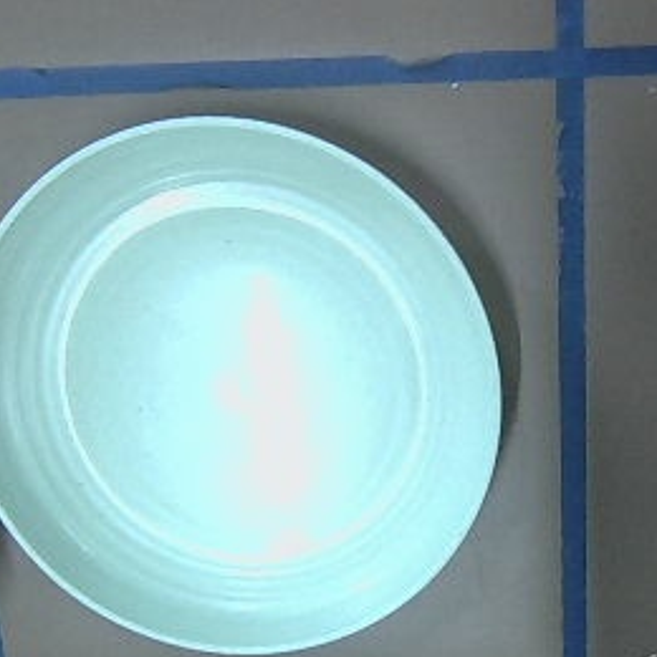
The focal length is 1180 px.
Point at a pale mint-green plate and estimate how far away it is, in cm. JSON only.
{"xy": [226, 375], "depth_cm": 44.0}
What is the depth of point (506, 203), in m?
0.425
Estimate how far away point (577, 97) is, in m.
0.414
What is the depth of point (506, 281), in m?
0.432
